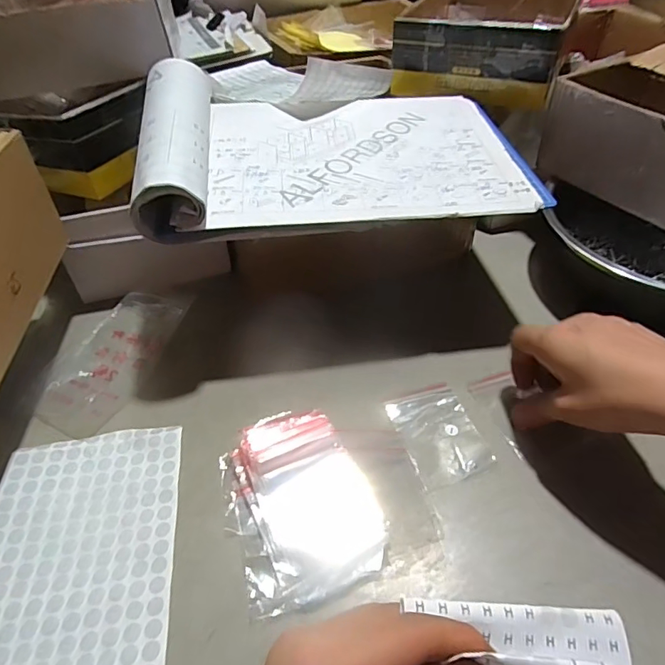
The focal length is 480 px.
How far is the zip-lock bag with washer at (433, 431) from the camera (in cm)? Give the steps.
Opposite edges: (416, 392), (462, 480)
True size ≈ 7.7 cm
Size in the image = √((462 − 416)² + (480 − 392)²) = 99 px
Depth = focal length × true size / size in the image = 480 × 7.7 / 99 = 37.3 cm
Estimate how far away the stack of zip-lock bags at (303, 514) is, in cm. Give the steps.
Opposite edges: (265, 417), (318, 605)
True size ≈ 13.0 cm
Size in the image = √((318 − 265)² + (605 − 417)²) = 195 px
Depth = focal length × true size / size in the image = 480 × 13.0 / 195 = 32.0 cm
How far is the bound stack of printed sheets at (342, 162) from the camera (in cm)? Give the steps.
Opposite edges: (129, 199), (554, 199)
True size ≈ 36.6 cm
Size in the image = 554 − 129 = 425 px
Depth = focal length × true size / size in the image = 480 × 36.6 / 425 = 41.3 cm
